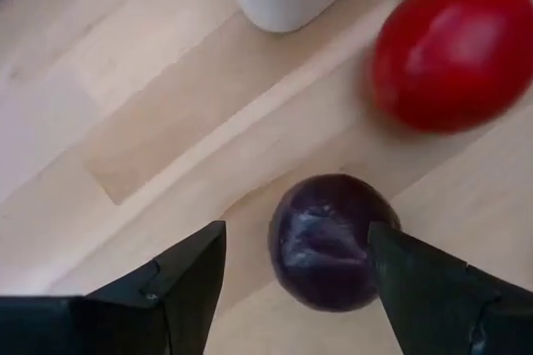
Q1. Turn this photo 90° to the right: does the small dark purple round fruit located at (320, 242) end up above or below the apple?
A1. above

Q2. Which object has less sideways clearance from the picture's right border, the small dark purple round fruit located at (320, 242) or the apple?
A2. the apple

